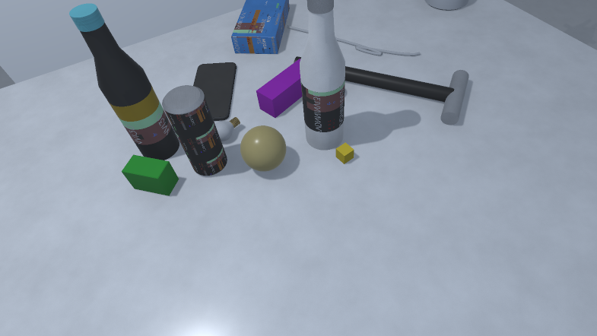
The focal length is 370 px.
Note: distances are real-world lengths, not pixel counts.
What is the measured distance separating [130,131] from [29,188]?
0.630ft

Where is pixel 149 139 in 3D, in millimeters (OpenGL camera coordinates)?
(-218, 41, -546)

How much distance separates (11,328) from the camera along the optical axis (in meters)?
0.44

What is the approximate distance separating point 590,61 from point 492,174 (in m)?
0.34

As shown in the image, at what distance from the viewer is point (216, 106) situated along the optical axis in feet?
2.11

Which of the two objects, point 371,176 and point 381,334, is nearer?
point 381,334

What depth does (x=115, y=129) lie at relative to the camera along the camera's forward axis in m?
0.64

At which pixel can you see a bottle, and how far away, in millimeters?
(322, 74), 463 millimeters

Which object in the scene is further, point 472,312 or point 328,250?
point 328,250

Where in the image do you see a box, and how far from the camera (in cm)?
(261, 23), 73.9 cm

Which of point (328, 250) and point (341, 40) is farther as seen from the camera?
point (341, 40)

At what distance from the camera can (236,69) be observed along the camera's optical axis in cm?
71.3

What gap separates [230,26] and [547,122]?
2.090 feet

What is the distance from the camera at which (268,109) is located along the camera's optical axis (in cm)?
62.2

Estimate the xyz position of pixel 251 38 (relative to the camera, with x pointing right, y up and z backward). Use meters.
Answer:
(-0.090, 0.248, -0.716)

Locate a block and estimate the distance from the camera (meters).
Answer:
(344, 153), 0.541 meters

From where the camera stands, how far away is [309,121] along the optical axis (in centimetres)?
53.8

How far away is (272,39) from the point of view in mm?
711

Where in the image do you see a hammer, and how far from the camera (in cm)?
(417,89), 61.4 cm

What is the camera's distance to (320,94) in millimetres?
486

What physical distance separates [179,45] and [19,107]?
0.31 metres
